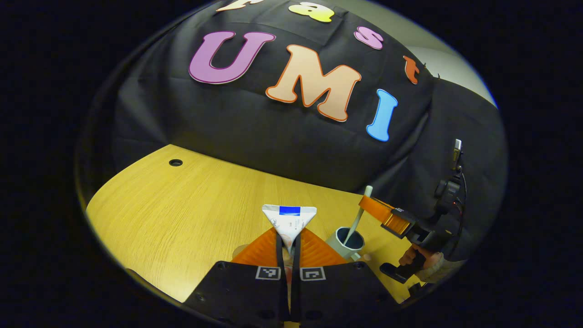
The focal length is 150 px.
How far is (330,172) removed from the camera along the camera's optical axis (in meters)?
0.67

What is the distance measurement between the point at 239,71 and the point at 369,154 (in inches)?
27.89

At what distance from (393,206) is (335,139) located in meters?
0.70

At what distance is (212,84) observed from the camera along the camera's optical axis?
37.8cm

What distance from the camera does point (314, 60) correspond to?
16.13 inches

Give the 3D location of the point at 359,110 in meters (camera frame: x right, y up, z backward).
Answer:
(0.295, 0.293, -0.546)

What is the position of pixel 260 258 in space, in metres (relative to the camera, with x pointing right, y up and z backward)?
(-0.022, -0.069, -0.079)

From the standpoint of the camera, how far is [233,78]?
0.38 meters

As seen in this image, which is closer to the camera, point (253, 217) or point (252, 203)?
point (253, 217)

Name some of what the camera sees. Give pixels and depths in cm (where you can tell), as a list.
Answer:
- grey-green cup (349, 243): 27.4 cm
- pale toothbrush (359, 213)
- wooden desk (181, 213): 24.8 cm
- white toothpaste tube (289, 220): 12.5 cm

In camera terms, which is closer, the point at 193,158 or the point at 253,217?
the point at 253,217

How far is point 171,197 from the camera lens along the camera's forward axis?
268 mm

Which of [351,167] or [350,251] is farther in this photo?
[351,167]

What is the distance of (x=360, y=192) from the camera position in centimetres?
78.4

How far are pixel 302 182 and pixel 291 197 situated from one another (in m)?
0.17

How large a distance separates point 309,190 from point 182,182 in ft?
1.63

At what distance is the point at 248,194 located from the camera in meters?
0.44

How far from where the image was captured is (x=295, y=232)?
4.56 inches
